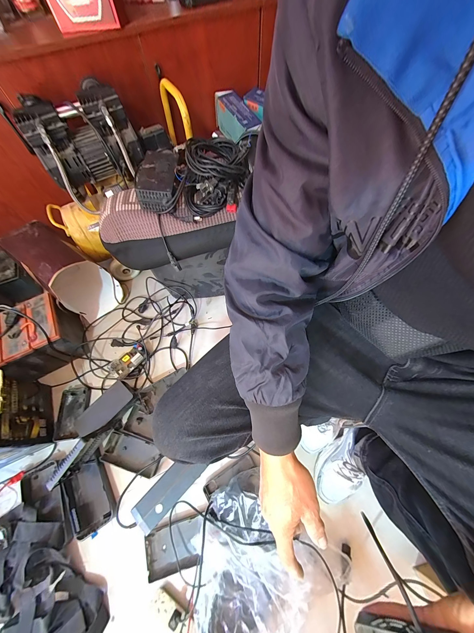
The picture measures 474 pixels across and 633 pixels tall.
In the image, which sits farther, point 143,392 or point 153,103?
point 153,103

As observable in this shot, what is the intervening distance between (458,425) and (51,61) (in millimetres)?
1130

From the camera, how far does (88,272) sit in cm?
96.5

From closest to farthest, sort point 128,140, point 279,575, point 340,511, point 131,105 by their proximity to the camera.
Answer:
point 279,575 → point 340,511 → point 128,140 → point 131,105

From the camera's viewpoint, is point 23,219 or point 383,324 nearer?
point 383,324

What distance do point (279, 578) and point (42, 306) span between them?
3.110ft

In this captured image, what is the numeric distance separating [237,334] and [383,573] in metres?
0.741

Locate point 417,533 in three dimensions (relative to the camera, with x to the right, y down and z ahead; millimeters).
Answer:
(306, 368, 393)

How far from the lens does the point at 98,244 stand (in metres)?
0.816

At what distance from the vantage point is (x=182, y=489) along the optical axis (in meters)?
0.566

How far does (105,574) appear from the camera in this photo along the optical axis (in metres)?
0.576

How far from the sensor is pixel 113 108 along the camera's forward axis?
0.611 metres

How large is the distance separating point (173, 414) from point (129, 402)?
17.08 inches

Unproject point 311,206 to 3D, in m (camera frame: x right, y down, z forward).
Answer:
(0.066, -0.098, 0.205)

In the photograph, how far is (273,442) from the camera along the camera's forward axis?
0.988 feet

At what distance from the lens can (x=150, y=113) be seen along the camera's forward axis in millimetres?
834

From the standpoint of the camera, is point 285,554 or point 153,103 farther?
point 153,103

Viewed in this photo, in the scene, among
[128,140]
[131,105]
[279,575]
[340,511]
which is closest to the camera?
[279,575]

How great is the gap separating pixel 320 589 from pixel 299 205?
0.769m

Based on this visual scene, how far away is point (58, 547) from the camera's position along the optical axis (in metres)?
0.569

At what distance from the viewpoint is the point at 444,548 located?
0.350 m

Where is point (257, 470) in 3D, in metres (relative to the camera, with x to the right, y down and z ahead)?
(0.052, 0.401, 0.604)

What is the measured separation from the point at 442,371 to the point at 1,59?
1.076m
